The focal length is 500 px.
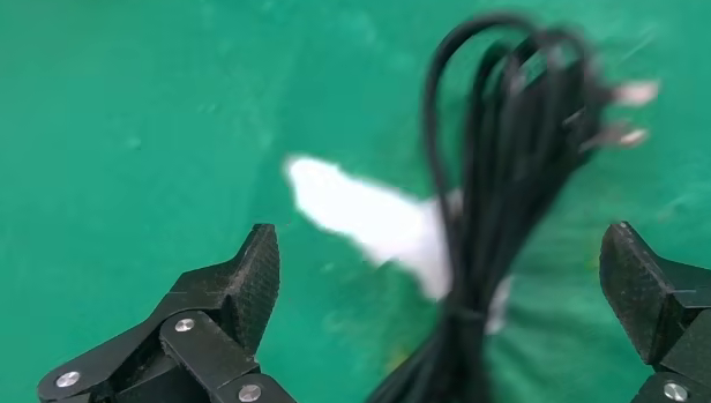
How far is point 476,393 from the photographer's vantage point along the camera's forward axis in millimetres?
186

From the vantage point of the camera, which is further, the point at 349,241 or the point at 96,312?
the point at 96,312

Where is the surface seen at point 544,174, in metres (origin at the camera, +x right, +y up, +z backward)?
(0.071, 0.010, -0.181)

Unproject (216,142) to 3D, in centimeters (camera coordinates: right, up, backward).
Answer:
(-6.5, 2.8, -24.6)

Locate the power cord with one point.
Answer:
(496, 217)

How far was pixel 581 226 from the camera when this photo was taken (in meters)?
0.190

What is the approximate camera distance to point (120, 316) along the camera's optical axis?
0.252 metres

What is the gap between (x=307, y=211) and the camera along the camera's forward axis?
22.8 cm

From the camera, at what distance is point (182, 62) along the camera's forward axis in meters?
0.256

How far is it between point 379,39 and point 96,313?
0.617 feet

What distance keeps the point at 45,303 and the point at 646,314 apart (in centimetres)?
27.1

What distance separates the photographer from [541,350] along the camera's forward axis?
191mm

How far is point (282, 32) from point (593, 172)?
0.503 feet

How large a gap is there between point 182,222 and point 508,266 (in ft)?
0.499

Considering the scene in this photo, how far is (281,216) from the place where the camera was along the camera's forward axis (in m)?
0.232

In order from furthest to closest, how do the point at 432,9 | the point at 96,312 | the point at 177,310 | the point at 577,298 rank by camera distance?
the point at 96,312, the point at 432,9, the point at 577,298, the point at 177,310

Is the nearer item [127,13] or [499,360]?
[499,360]

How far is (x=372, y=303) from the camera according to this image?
214 mm
